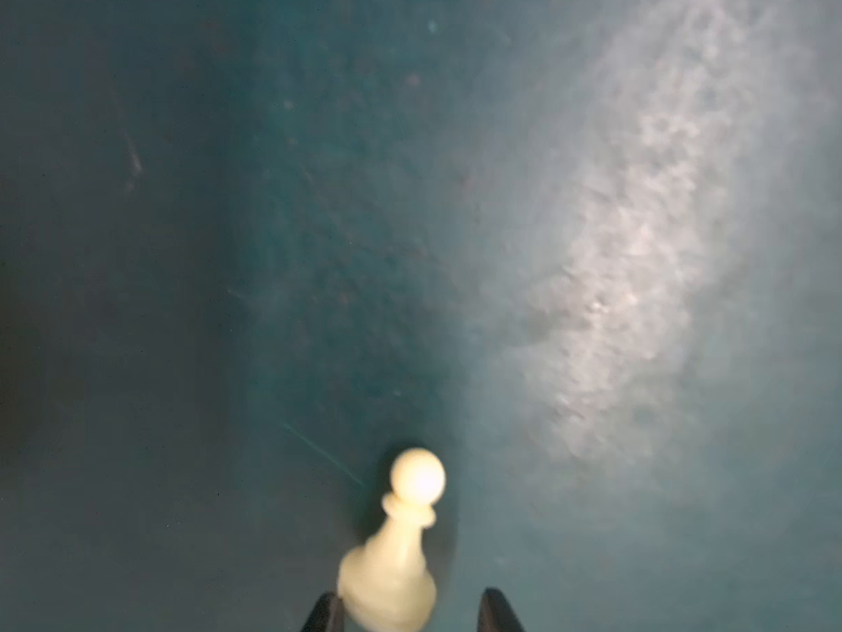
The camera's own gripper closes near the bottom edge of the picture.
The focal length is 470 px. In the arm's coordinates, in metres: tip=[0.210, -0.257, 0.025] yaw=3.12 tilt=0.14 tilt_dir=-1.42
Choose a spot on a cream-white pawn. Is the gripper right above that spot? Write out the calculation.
Cream-white pawn: pixel (386, 585)
Going straight down, the gripper lands at: (411, 610)
Error right in the picture ~ -0.005 m
Error up in the picture ~ 0.006 m
Picture right, in the arm's axes = (cos(yaw), sin(yaw)) = (cos(3.12), sin(3.12)) = (-1.000, 0.022)
Picture up, in the arm's axes = (-sin(yaw), cos(yaw)) = (-0.022, -1.000)
Move = error right * picture right + error up * picture up = -0.005 * (-1.000, 0.022) + 0.006 * (-0.022, -1.000) = (0.005, -0.006) m
Goal = tip + move = (0.210, -0.257) + (0.005, -0.006) = (0.215, -0.263) m
Distance to move = sqrt(0.005**2 + (-0.006)**2) = 0.008 m
Lined up (within 0.02 m)? 0.008 < 0.02, so yes
